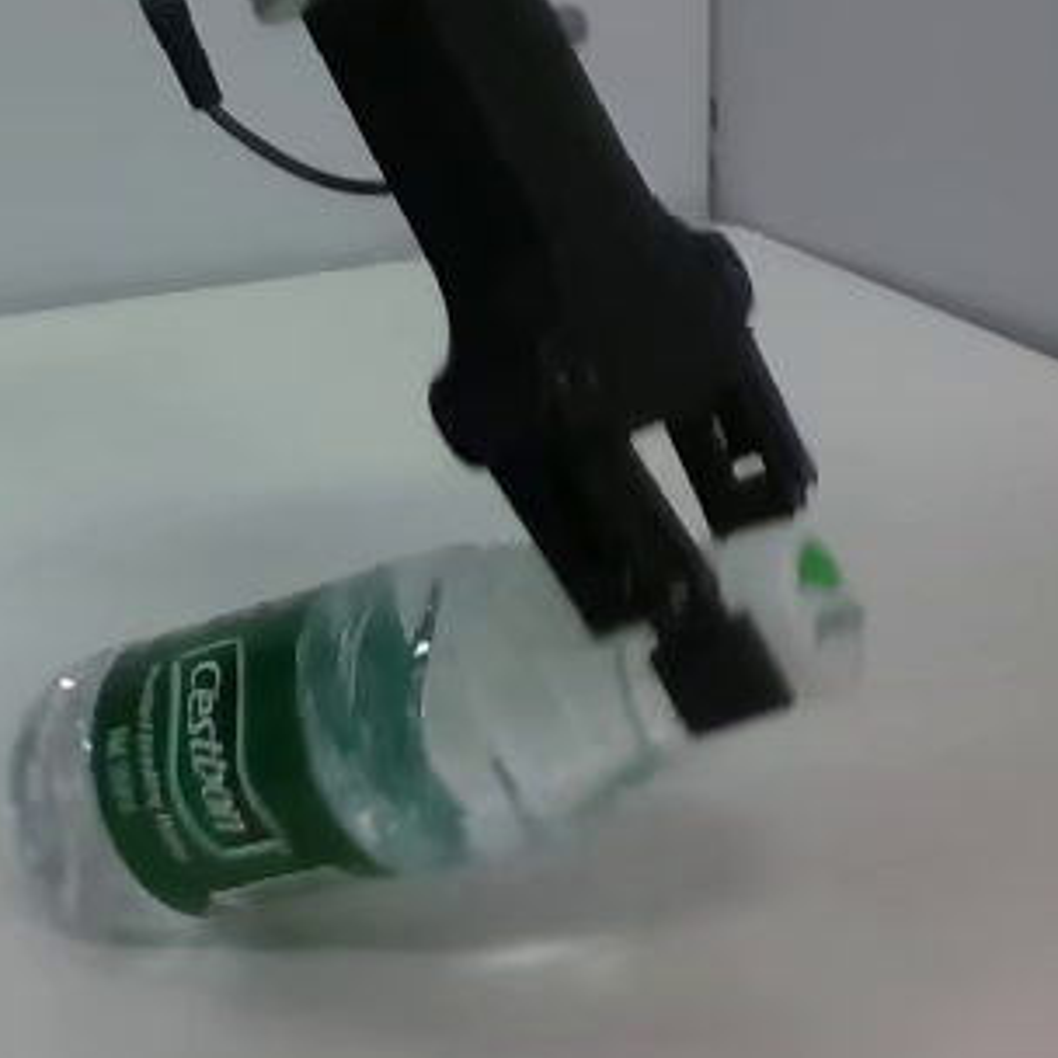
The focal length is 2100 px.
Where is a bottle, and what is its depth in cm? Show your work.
Location: (422, 711)
Edges: (300, 596), (375, 875)
Span in pixels = √((375 - 300)² + (875 - 596)²) = 289 px
True span ≈ 5.6 cm
Distance = focal length · true span / span in pixels = 2100 · 5.6 / 289 = 40.7 cm
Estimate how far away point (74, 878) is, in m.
0.459
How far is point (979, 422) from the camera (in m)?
0.732
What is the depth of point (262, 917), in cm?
46.7
